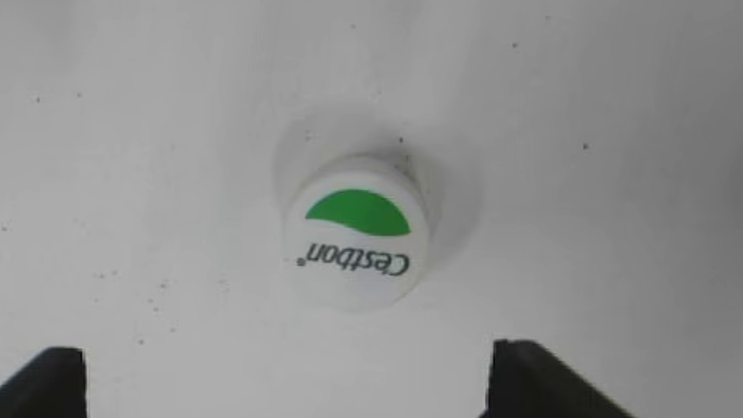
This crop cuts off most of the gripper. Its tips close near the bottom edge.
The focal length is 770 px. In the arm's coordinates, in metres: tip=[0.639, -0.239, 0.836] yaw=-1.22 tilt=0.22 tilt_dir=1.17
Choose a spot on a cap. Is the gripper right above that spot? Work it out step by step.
Cap: pixel (356, 228)
Going straight down, the gripper lands at: (320, 301)
Gap right in the image ≈ 0.007 m
Gap up in the image ≈ 0.017 m
Image right, in the arm's axes = (cos(yaw), sin(yaw)) = (cos(-1.22), sin(-1.22)) = (0.344, -0.939)
Image up, in the arm's axes = (-sin(yaw), cos(yaw)) = (0.939, 0.344)
Move = gap right × image right + gap up × image up = 0.007 × (0.344, -0.939) + 0.017 × (0.939, 0.344) = (0.018, -0.001) m
Goal = tip + move = (0.639, -0.239) + (0.018, -0.001) = (0.657, -0.240) m
Distance to move = √(0.018² + (-0.001)²) = 0.018 m
Lined up (within 0.02 m)? 0.018 < 0.02, so yes
